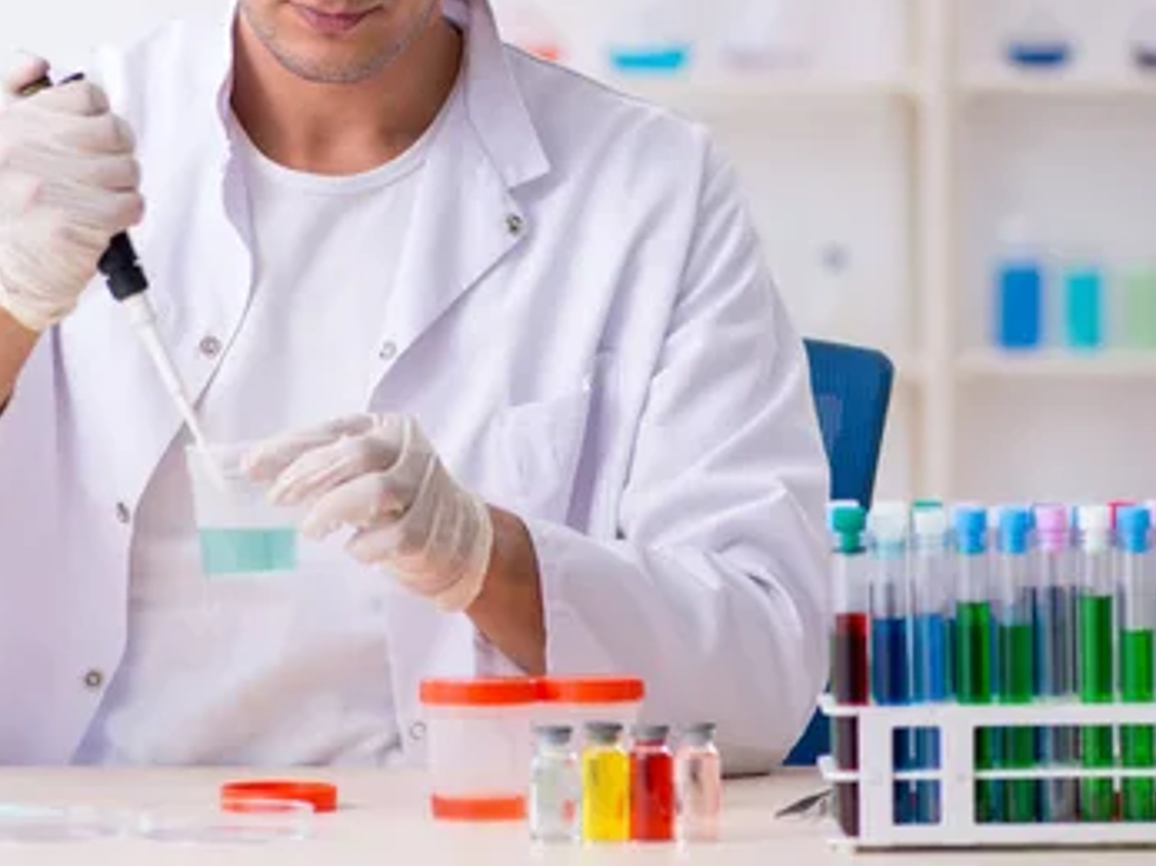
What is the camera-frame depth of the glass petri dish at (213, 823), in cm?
225.3
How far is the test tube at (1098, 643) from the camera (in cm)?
216.7
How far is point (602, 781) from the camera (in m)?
2.197
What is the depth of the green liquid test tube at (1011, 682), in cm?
216.4
